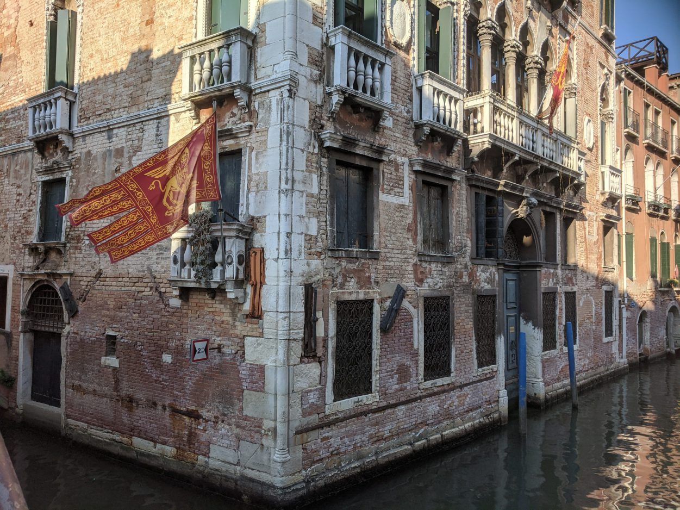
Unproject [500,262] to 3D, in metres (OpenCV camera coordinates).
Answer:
(3.46, 0.16, 11.61)

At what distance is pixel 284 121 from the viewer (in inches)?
288

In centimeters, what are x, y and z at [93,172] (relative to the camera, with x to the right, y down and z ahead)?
(-453, -152, 991)

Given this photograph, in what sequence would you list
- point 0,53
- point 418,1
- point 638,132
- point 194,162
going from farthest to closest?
point 638,132 → point 0,53 → point 418,1 → point 194,162

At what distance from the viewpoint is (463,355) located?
10.4 metres

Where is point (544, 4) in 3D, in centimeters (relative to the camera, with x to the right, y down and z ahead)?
(523, -639, 1373)

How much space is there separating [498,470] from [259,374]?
14.7 ft

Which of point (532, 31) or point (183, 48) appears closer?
point (183, 48)

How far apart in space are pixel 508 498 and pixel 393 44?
740 cm

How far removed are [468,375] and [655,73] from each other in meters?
19.8

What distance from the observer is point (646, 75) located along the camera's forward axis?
23.3 m

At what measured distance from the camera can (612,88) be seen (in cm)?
1742

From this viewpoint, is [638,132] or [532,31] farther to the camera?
[638,132]

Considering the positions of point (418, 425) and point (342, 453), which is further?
point (418, 425)

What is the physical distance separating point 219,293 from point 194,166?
1.90 m

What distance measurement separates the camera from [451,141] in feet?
33.4

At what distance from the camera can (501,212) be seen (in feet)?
38.1

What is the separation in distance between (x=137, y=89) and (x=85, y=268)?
340 cm

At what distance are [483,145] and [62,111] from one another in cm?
812

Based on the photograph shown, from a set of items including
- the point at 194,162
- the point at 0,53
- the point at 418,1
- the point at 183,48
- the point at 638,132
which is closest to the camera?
the point at 194,162

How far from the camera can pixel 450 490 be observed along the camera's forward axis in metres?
8.02

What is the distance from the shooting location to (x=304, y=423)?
735 cm

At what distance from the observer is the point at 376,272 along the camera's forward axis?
28.3 feet
